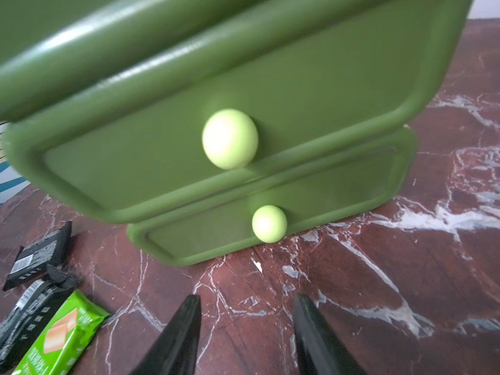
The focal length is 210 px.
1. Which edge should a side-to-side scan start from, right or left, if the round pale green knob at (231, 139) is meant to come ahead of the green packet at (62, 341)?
Right
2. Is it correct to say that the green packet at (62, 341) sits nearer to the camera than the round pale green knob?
No
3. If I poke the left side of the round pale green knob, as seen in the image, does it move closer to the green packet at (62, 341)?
No
